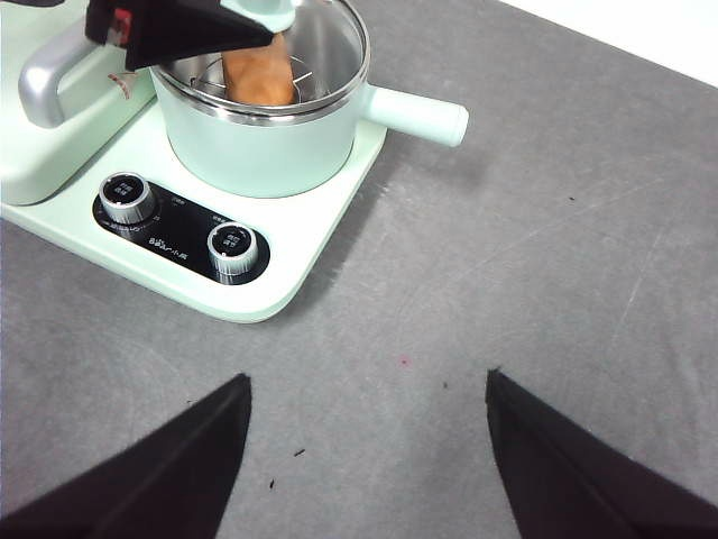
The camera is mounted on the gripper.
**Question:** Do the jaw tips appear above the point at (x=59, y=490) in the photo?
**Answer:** yes

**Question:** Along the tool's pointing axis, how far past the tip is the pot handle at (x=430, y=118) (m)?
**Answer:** 0.294

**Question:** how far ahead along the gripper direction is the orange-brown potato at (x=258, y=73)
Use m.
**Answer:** 0.279

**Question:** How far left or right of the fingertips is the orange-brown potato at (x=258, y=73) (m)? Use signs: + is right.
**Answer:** -0.078

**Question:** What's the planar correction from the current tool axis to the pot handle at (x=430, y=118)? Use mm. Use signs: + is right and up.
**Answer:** [47, 39]

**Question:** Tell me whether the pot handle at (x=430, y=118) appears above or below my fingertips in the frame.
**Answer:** above

